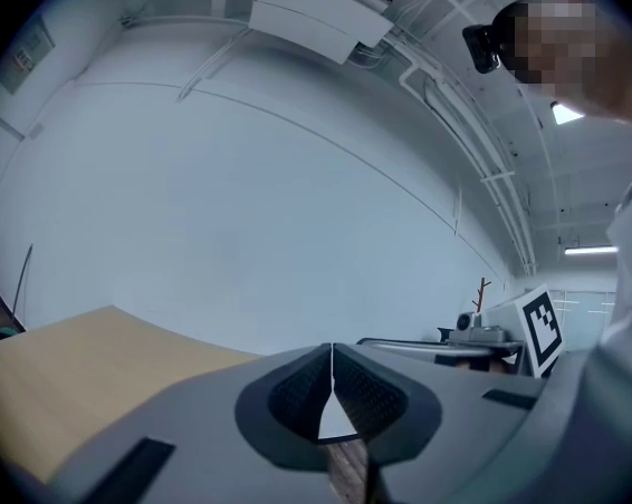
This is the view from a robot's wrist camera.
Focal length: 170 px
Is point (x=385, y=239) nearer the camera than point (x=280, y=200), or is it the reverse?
Point (x=280, y=200).
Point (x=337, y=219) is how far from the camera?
Roughly 1.002 m.
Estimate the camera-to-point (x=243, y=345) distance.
Roughly 0.776 m.
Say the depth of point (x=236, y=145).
Roughly 0.830 m.
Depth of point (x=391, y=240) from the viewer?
Roughly 1.134 m.
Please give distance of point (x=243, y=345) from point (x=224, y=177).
Roughly 0.879 m.
